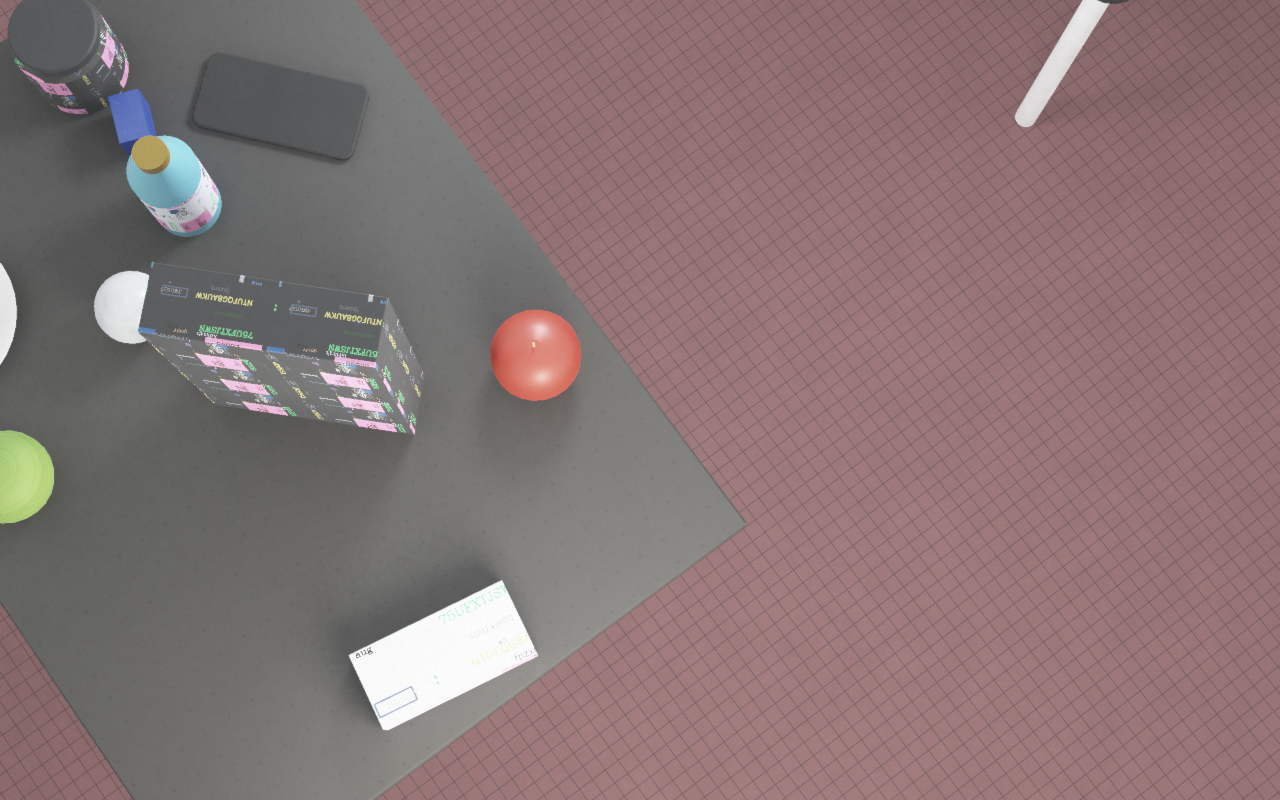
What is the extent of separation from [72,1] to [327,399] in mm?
430

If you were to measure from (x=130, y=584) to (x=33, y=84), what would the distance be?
461mm

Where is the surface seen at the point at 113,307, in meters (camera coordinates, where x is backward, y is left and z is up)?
(-1.728, 0.462, 0.081)

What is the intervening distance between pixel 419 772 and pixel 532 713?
0.159 metres

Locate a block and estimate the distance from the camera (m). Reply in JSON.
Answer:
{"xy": [131, 118], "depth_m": 1.783}

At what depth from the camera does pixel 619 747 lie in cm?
248.2

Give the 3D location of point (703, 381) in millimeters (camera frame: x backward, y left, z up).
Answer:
(-2573, -83, 24)

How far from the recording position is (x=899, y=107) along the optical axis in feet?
8.685

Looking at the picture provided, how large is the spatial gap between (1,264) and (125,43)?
0.239 meters

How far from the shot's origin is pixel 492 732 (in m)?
2.483

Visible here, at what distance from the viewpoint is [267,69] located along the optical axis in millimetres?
1828

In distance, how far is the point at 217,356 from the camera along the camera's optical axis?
1.540m

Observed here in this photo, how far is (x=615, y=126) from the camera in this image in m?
2.638

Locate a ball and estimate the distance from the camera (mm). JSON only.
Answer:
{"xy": [121, 305], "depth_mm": 1727}

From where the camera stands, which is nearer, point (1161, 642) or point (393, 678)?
point (393, 678)

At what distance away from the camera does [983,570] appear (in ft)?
8.298

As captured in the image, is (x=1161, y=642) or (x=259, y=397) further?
(x=1161, y=642)

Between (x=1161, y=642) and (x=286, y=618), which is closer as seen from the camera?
(x=286, y=618)

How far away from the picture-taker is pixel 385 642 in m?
1.700
